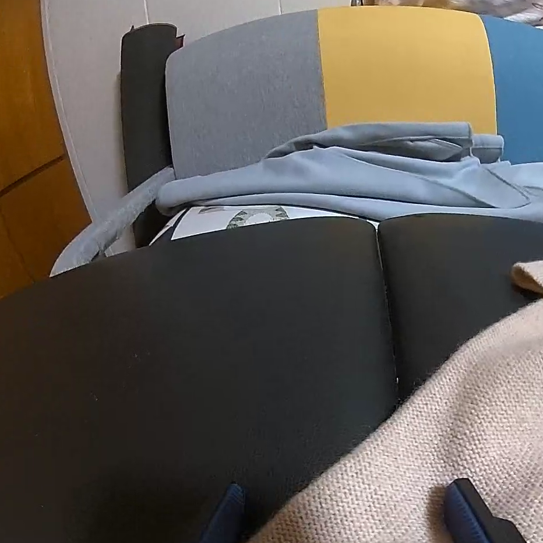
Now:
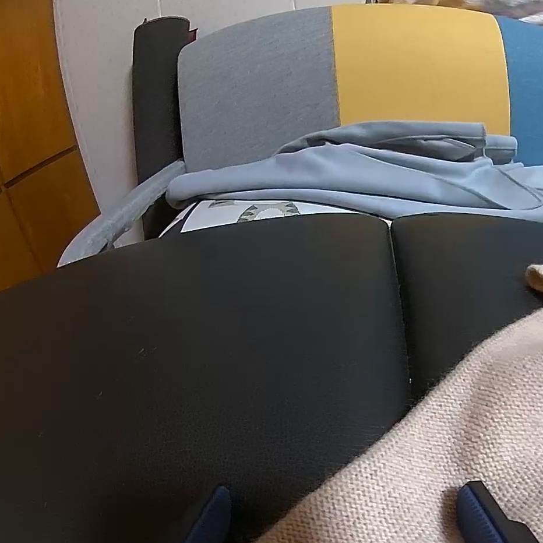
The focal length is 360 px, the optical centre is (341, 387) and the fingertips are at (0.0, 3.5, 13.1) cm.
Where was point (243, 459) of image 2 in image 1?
[234, 457]
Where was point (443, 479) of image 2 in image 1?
[430, 476]
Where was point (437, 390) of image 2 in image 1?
[423, 389]
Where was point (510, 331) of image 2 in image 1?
[495, 329]
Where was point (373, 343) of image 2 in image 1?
[360, 344]
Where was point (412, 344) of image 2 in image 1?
[398, 344]
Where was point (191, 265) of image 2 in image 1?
[182, 272]
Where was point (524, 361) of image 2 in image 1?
[508, 359]
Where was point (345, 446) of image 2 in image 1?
[331, 446]
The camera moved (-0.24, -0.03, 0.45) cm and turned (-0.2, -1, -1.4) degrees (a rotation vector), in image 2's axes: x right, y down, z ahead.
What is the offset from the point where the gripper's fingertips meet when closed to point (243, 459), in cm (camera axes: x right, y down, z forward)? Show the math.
Same point in image 1: (234, 457)
Lens distortion: small
Corrected for the turn = (234, 457) rotated by (0.2, 1, 1.4) degrees = (239, 453)
Shift in y = 453 - 459 = -6 px, too small to triangulate
Estimated depth ~ 14.1 cm
Right of the camera ~ -4.0 cm
Down from the camera ~ 2.9 cm
Offset = (right, down, depth) - fingertips = (-4.0, 2.9, 14.1) - (0.0, 3.5, 13.1) = (-4.0, -0.6, 1.0) cm
Would the fingertips close on that exact spot? maybe
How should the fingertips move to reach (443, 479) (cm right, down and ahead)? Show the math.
Same point in image 1: (430, 476)
Lens distortion: too large to triangulate
Estimated depth ~ 11.4 cm
Right of the camera ~ 3.4 cm
Down from the camera ~ 3.1 cm
Offset = (right, down, depth) - fingertips = (3.4, 3.1, 11.4) - (0.0, 3.5, 13.1) = (3.4, -0.4, -1.7) cm
Would the fingertips close on that exact spot? maybe
